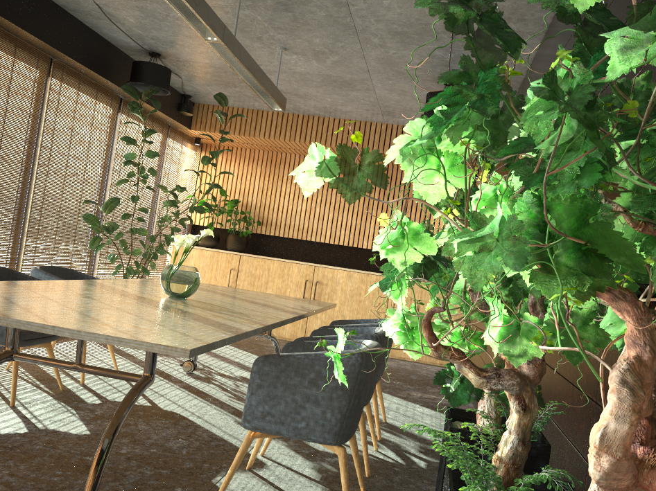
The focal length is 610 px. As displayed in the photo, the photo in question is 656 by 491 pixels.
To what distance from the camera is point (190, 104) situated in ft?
31.2

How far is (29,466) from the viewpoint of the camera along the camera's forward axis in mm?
3434

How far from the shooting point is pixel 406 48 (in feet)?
19.4

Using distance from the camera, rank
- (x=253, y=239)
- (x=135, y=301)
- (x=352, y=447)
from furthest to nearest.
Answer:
(x=253, y=239)
(x=135, y=301)
(x=352, y=447)

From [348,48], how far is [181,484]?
14.4 ft

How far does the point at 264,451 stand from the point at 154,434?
0.79 meters

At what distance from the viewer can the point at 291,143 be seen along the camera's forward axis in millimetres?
9542

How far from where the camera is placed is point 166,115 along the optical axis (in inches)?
346

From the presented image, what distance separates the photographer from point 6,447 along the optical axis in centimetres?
366

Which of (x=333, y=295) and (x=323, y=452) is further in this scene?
(x=333, y=295)

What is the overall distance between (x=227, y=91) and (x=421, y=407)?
5039mm

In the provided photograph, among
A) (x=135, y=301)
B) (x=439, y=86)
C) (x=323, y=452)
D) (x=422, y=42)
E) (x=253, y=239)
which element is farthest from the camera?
(x=253, y=239)

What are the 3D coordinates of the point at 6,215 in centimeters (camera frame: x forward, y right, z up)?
(620, -321, 30)

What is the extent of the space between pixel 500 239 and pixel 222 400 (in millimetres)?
5100

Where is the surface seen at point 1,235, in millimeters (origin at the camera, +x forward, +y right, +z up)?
(6165, -3247, 96)

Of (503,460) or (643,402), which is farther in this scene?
(503,460)

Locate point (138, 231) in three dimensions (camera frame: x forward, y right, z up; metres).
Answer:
(8.92, -2.73, 0.20)

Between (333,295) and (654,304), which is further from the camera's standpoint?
(333,295)

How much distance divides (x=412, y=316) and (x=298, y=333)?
8284mm

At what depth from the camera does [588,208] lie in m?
0.75

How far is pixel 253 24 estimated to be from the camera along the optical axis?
5.89 m

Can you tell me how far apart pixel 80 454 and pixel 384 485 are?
1875mm

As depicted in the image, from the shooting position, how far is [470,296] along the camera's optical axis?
1.62m
